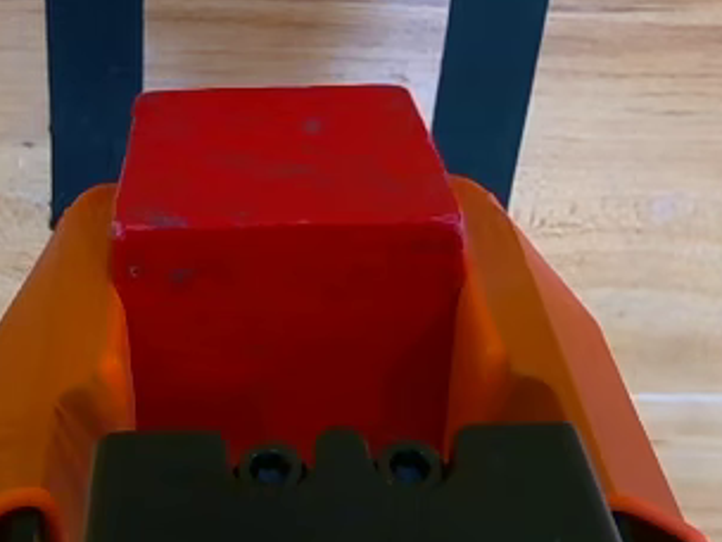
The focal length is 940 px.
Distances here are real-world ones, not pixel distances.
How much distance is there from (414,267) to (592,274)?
0.131 m

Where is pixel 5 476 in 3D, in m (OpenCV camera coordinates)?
(-0.033, 0.019, 0.087)

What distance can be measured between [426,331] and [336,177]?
2.1 cm

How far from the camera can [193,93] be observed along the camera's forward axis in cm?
12.9

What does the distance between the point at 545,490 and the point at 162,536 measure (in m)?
0.029

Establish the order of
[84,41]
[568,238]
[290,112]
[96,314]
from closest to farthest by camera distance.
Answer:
[96,314] < [290,112] < [84,41] < [568,238]

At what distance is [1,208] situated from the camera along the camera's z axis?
0.653 feet

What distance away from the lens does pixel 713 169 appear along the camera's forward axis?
0.217 m

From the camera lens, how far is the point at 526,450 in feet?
0.264

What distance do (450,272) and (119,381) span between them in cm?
3.8

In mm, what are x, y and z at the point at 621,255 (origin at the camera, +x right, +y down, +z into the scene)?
(59, -4, 226)

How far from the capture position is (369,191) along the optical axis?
10.8 cm

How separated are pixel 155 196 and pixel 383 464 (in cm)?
4.4

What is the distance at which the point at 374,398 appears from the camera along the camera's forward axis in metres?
0.117

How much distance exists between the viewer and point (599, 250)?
0.225m

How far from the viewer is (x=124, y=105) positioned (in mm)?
191

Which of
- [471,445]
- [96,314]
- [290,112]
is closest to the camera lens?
[471,445]

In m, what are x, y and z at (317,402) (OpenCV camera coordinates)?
(-0.006, 0.016, 0.116)

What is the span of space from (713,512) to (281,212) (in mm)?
209

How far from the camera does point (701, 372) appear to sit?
0.247 metres

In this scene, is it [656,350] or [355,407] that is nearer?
[355,407]

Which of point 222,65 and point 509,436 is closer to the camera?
point 509,436
